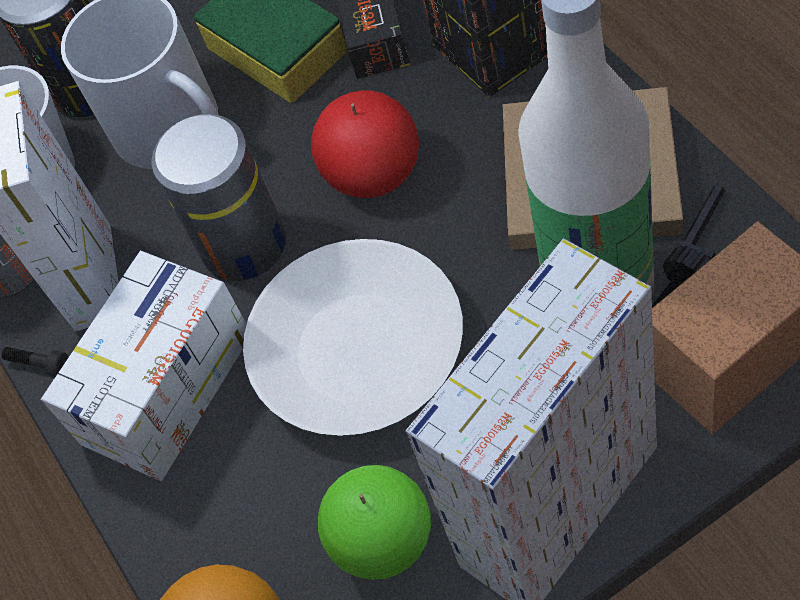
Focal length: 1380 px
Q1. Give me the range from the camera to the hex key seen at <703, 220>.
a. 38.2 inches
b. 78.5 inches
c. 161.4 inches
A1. a.

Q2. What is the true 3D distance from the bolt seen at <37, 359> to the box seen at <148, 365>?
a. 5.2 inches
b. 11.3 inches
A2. a.

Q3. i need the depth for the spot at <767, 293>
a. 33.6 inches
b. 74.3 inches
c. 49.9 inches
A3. a.

